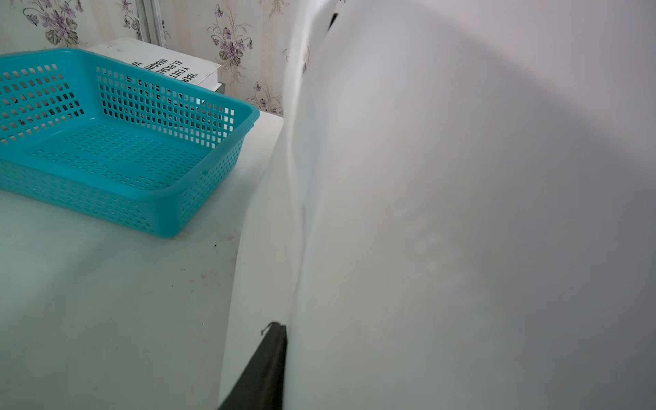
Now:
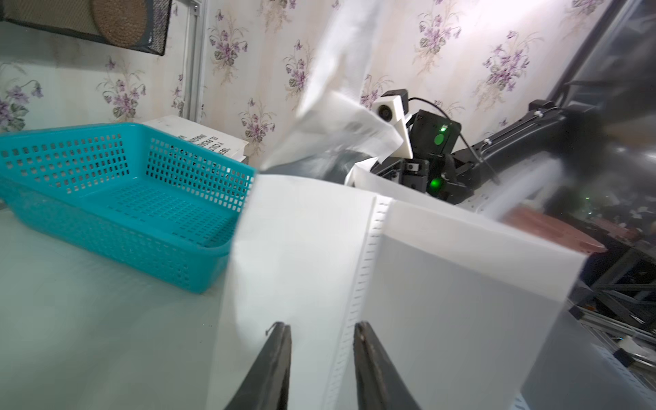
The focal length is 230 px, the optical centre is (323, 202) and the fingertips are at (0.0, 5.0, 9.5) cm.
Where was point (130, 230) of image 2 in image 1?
[66, 180]
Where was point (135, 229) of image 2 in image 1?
[72, 178]
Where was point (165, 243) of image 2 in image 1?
[106, 192]
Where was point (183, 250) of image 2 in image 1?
[128, 197]
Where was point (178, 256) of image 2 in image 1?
[127, 203]
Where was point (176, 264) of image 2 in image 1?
[129, 211]
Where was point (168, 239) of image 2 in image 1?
[111, 187]
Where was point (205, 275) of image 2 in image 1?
[167, 220]
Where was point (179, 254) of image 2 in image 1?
[126, 201]
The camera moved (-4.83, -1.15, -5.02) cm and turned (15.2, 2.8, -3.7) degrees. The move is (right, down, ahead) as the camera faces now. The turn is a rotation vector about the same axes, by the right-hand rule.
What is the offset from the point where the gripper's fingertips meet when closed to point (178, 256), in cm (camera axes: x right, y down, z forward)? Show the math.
Match in image 1: (127, 203)
Lens distortion: small
Without the rotation = (127, 203) rotated by (-15.2, -2.8, 3.7) degrees = (99, 253)
Disparity in x = 99 - 178 = -79 px
Pixels from centre = 99 - 323 = -224 px
Depth = (focal length · move right - pixels from centre · move ahead) / disparity = (230 · (-4.83) - (-224) · (-5.02)) / (-79) = (-1110.9 - 1124.48) / (-79) = -2235.38 / (-79) = 28.3 cm
Right of the camera ≈ -17.9 cm
Down from the camera ≈ 6.2 cm
Offset = (right, down, depth) - fingertips = (-17.9, 6.2, 28.3) - (0.0, 5.0, 9.5) = (-17.9, 1.2, 18.8) cm
Between the fingers? no
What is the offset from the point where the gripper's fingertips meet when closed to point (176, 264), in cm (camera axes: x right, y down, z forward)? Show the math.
Match in image 1: (129, 211)
Lens distortion: small
Without the rotation = (129, 211) rotated by (-15.2, -2.8, 3.7) degrees = (98, 262)
Disparity in x = 98 - 176 = -78 px
Pixels from centre = 98 - 323 = -225 px
Depth = (focal length · move right - pixels from centre · move ahead) / disparity = (230 · (-4.83) - (-225) · (-5.02)) / (-78) = (-1110.9 - 1129.5) / (-78) = -2240.4 / (-78) = 28.7 cm
Right of the camera ≈ -18.4 cm
Down from the camera ≈ 7.4 cm
Offset = (right, down, depth) - fingertips = (-18.4, 7.4, 28.7) - (0.0, 5.0, 9.5) = (-18.4, 2.4, 19.2) cm
Between the fingers? no
